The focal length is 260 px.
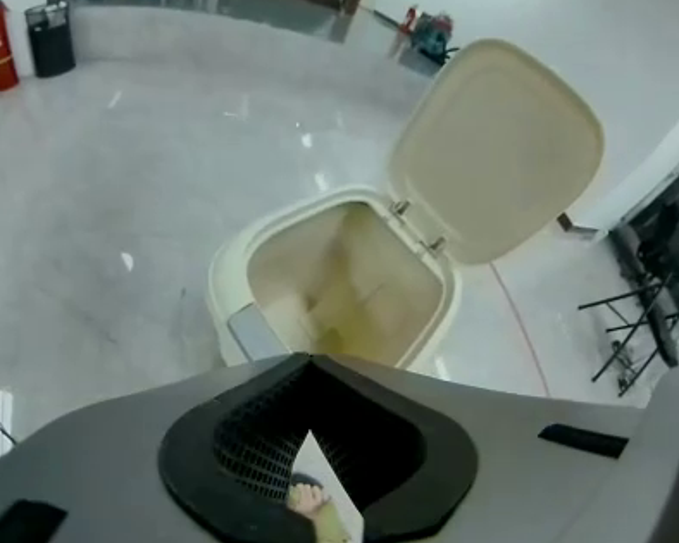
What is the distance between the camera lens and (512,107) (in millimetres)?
197

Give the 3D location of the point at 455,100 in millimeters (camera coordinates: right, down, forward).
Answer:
(129, -174, 232)

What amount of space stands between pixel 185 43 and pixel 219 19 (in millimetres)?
217

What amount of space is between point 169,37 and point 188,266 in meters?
1.223

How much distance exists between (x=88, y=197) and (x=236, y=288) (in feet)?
2.254

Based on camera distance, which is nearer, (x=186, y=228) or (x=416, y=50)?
(x=186, y=228)

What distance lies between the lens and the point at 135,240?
0.517m

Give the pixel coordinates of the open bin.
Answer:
(264, 259)

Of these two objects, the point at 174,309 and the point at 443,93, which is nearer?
the point at 443,93

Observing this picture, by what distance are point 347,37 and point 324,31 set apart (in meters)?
0.202

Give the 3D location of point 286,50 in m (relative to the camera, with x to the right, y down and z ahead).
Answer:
(-0.247, -1.147, 1.046)

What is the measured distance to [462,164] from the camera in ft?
0.864

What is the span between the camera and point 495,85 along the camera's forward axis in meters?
0.196

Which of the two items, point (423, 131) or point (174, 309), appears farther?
point (174, 309)

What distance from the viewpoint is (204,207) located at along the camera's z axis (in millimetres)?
642

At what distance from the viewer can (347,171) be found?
0.976 m

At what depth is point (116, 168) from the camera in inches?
22.26

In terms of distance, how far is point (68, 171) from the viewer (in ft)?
1.590
